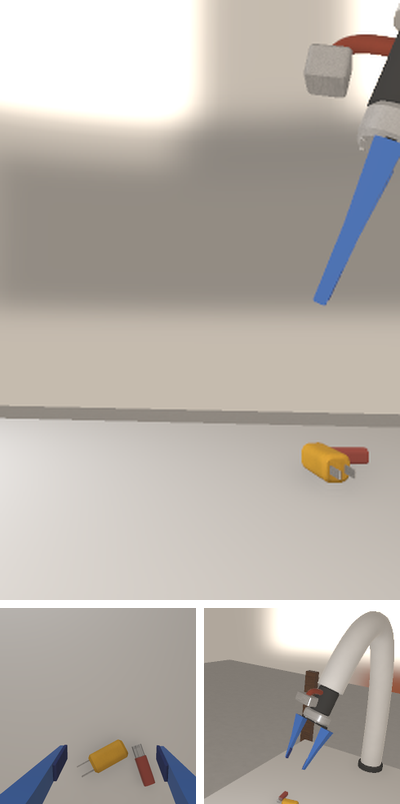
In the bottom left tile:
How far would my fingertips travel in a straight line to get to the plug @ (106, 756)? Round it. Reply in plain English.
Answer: From the end effector fingertips to the plug @ (106, 756) it is 5 inches.
